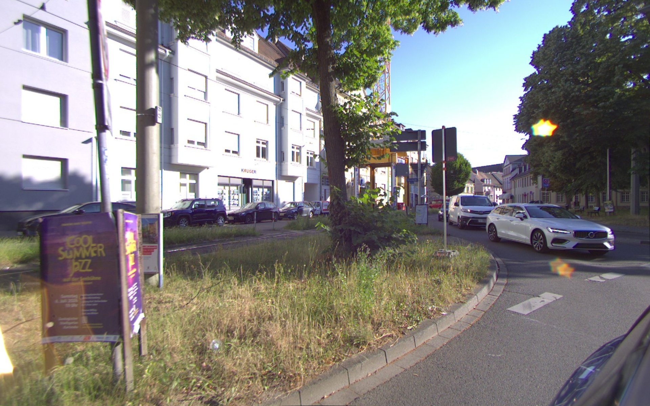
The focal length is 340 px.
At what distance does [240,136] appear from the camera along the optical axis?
27.3m

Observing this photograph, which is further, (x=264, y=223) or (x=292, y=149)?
(x=292, y=149)

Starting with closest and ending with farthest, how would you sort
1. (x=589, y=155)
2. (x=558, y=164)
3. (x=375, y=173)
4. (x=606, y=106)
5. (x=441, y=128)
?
(x=441, y=128) < (x=606, y=106) < (x=589, y=155) < (x=558, y=164) < (x=375, y=173)

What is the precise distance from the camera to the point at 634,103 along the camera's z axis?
60.1 ft

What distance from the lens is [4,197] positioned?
14826 millimetres

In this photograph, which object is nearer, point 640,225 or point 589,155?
point 640,225

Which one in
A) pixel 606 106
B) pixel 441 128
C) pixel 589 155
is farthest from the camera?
pixel 589 155

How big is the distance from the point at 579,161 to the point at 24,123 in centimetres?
4151

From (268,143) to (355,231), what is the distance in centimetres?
2442

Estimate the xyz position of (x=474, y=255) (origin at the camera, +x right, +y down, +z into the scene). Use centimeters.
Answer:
(346, 123, 756)

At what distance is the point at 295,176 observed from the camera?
111 ft

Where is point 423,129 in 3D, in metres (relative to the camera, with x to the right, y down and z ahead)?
(4.98, -3.25, 16.29)

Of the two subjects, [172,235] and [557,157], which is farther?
[557,157]

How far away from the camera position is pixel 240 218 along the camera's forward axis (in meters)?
21.6

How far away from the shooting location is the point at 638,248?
34.9 ft

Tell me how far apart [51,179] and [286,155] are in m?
18.2

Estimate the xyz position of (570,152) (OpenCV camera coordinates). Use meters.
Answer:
(22.61, -4.07, 30.34)

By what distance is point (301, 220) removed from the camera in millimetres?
18289

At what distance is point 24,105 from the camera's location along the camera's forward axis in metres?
15.6

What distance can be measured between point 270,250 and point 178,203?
11.6 m

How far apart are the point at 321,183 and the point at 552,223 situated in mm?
29148

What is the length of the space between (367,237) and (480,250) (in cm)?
369

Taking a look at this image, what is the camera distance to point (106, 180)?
18.5 metres
